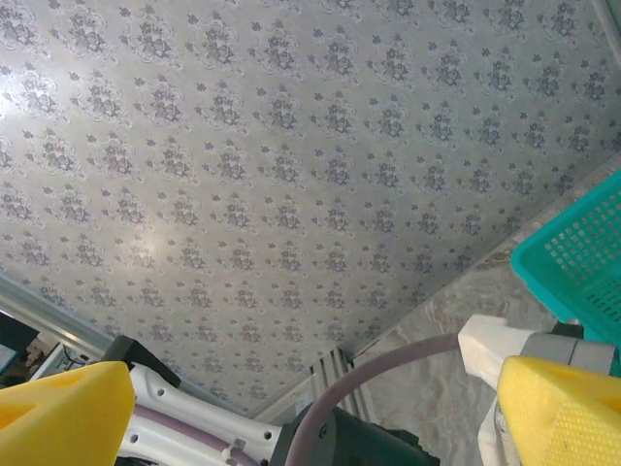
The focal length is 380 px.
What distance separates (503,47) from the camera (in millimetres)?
573

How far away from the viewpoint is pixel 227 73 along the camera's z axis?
0.546m

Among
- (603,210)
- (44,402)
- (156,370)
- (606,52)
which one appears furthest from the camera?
(606,52)

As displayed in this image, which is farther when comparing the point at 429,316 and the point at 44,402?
the point at 429,316

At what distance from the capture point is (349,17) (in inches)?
20.97

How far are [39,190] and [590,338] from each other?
760 millimetres

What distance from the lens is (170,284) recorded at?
69.2 centimetres

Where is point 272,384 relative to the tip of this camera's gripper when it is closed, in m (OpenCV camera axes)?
(-0.089, 0.300, 0.743)

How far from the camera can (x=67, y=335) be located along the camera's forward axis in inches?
26.81

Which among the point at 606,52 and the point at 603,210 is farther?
the point at 606,52

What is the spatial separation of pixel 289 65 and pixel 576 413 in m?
0.563

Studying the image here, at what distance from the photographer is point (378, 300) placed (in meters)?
0.764

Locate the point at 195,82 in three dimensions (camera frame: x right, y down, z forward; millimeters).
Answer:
(-169, -219, 546)

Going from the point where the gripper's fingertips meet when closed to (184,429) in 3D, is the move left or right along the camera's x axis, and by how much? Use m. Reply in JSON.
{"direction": "left", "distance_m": 0.091}

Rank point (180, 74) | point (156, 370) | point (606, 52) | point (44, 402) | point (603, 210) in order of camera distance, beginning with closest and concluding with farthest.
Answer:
point (44, 402), point (156, 370), point (603, 210), point (180, 74), point (606, 52)

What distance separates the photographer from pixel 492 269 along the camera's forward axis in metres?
0.647

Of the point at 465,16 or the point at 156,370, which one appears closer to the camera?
the point at 156,370

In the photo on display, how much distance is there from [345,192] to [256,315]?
29.9 centimetres

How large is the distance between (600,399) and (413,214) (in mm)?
633

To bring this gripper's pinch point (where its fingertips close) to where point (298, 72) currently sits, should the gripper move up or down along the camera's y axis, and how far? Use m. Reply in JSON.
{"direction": "up", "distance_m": 0.273}

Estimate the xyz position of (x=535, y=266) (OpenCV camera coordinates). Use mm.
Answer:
(292, 43, 492)

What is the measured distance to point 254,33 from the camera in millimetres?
527

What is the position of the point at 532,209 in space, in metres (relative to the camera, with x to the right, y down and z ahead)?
(0.417, -0.046, 0.712)

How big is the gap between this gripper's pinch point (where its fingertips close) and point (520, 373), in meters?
0.047

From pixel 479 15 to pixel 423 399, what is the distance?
58.3 cm

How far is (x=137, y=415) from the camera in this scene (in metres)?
0.275

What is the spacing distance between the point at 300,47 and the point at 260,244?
1.067 feet
